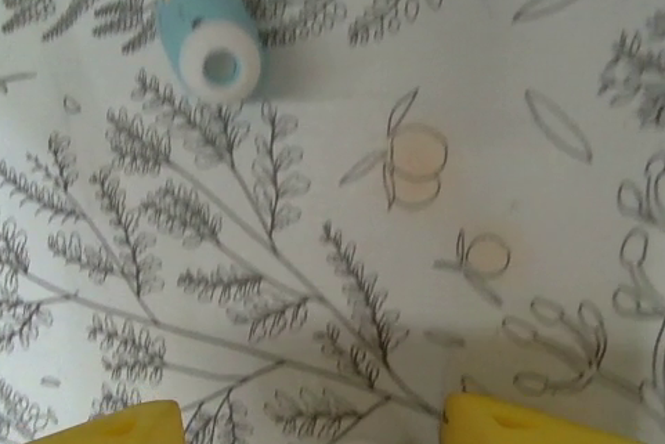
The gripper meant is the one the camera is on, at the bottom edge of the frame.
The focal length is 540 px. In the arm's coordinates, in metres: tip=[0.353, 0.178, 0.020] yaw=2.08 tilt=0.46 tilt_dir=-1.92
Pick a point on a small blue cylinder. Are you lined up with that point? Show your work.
Small blue cylinder: pixel (210, 36)
Spot straight below the gripper: (325, 407)
Gap right in the image ≈ -0.011 m
Gap up in the image ≈ 0.063 m
Image right, in the arm's axes = (cos(yaw), sin(yaw)) = (cos(2.08), sin(2.08)) = (-0.487, 0.873)
Image up, in the arm's axes = (-sin(yaw), cos(yaw)) = (-0.873, -0.487)
Move = gap right · image right + gap up · image up = -0.011 · (-0.487, 0.873) + 0.063 · (-0.873, -0.487) = (-0.050, -0.040) m
New position = tip + move = (0.353, 0.178) + (-0.050, -0.040) = (0.303, 0.138) m
Distance to move = √((-0.050)² + (-0.040)²) = 0.064 m
Lined up (within 0.02 m)? 0.064 ≥ 0.02, so no
